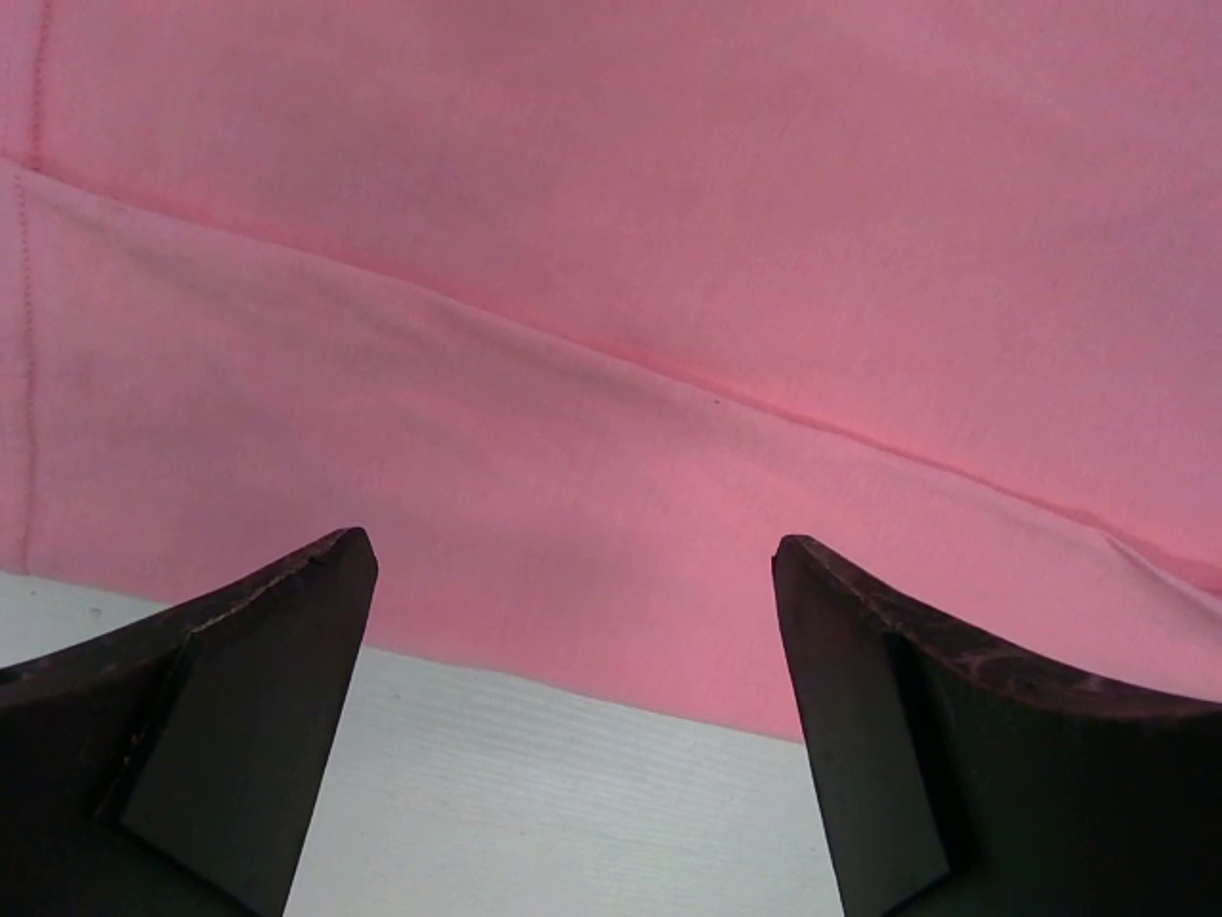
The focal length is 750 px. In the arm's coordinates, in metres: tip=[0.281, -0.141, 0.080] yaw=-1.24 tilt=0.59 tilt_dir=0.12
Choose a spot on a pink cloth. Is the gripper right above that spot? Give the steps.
Pink cloth: pixel (583, 300)
Where the gripper would land: (549, 457)
Error right in the picture ≈ 0.009 m
Error up in the picture ≈ 0.042 m
Picture right, in the arm's axes = (cos(yaw), sin(yaw)) = (cos(-1.24), sin(-1.24)) = (0.325, -0.946)
Picture up, in the arm's axes = (-sin(yaw), cos(yaw)) = (0.946, 0.325)
Move = error right × picture right + error up × picture up = 0.009 × (0.325, -0.946) + 0.042 × (0.946, 0.325) = (0.043, 0.005) m
Target = tip + move = (0.281, -0.141) + (0.043, 0.005) = (0.324, -0.136) m
Distance to move = √(0.043² + 0.005²) = 0.043 m
Lined up (within 0.02 m)? 0.043 ≥ 0.02, so no
